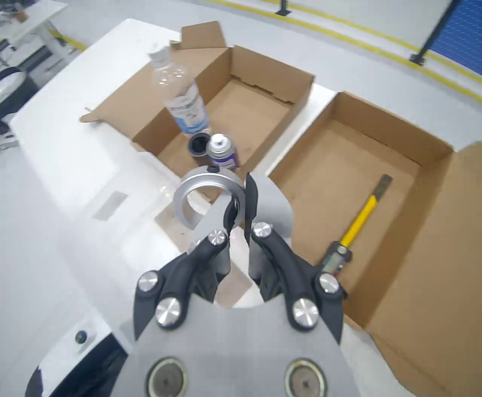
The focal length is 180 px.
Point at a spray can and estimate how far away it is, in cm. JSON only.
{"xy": [221, 149], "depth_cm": 26.6}
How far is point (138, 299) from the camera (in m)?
0.064
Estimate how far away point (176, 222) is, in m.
0.342
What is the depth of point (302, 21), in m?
1.817
